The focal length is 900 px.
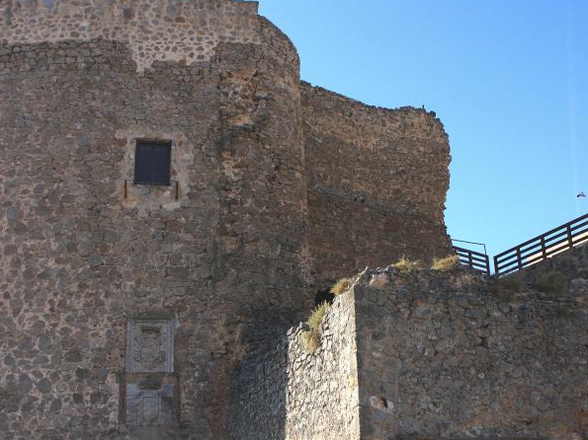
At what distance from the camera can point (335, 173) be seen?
65.3ft

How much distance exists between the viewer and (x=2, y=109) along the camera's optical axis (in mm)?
15657

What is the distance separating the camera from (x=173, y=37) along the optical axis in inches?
643

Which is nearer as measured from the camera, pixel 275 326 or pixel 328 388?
pixel 328 388

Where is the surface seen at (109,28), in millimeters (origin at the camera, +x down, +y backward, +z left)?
(-3354, -16128, 3222)

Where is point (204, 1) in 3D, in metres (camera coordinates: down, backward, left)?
(-3.97, -16.67, 1.62)

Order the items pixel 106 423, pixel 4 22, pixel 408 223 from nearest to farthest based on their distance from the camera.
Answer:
pixel 106 423, pixel 4 22, pixel 408 223

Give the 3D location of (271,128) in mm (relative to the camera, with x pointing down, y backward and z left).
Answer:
(-1642, -16346, 403)

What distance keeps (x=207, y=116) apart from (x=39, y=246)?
363cm

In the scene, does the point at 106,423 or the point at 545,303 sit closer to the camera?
the point at 545,303

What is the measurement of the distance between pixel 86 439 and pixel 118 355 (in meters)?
1.38

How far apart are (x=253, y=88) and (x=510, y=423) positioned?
327 inches

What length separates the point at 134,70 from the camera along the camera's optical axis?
52.4 ft

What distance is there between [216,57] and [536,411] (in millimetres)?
8840

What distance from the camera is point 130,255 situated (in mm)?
14867

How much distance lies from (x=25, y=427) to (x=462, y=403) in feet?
22.6

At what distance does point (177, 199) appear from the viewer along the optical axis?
15366mm

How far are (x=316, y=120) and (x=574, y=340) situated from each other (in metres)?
9.85

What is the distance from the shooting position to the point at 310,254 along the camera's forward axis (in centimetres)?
1765

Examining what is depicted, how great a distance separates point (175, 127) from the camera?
15736 millimetres

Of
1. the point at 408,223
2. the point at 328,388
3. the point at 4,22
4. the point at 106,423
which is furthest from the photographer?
the point at 408,223

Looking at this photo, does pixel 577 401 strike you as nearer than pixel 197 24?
Yes

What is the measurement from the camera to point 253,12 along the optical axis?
16.8 meters
